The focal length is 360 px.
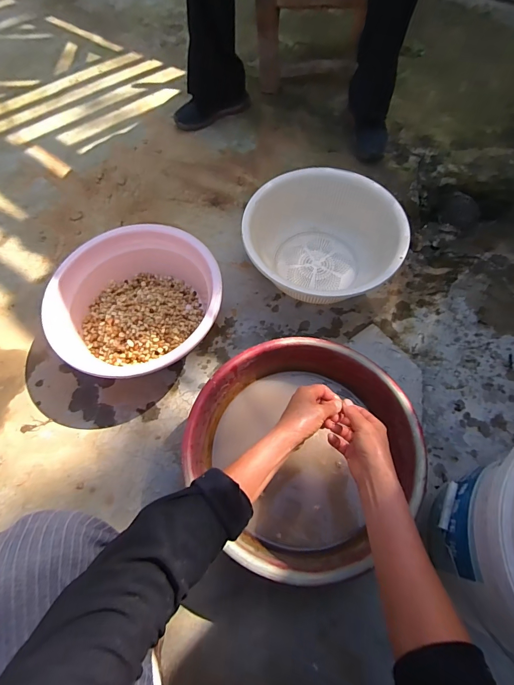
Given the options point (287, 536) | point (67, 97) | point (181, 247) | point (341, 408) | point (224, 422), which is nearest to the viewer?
point (341, 408)

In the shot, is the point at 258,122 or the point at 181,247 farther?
the point at 258,122

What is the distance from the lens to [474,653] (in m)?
0.33

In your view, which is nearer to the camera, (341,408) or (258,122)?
(341,408)

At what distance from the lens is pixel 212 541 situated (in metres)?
0.37

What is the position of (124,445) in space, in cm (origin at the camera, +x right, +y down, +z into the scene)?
(-27.7, 21.5, 74.8)

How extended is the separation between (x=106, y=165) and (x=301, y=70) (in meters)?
0.74

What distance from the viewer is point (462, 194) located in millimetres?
1039

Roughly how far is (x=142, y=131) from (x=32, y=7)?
111.2cm

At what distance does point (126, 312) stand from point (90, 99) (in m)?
1.03

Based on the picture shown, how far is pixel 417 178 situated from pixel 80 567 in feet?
3.93

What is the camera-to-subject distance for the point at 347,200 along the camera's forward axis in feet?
2.92

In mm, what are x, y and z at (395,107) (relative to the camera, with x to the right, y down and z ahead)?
(457, -774, 1175)

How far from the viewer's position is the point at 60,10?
159.3cm

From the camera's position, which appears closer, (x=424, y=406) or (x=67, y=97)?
(x=424, y=406)

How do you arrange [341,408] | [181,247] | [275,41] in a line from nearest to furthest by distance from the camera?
[341,408] → [181,247] → [275,41]

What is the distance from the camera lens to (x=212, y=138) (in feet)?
3.74

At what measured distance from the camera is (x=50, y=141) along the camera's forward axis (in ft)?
3.94

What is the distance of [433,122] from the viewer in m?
1.14

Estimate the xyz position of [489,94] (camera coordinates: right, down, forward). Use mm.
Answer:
(764, -815, 1171)

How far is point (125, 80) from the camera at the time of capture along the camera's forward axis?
4.414 ft

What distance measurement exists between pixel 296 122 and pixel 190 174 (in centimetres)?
41.4

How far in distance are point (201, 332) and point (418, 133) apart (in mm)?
973
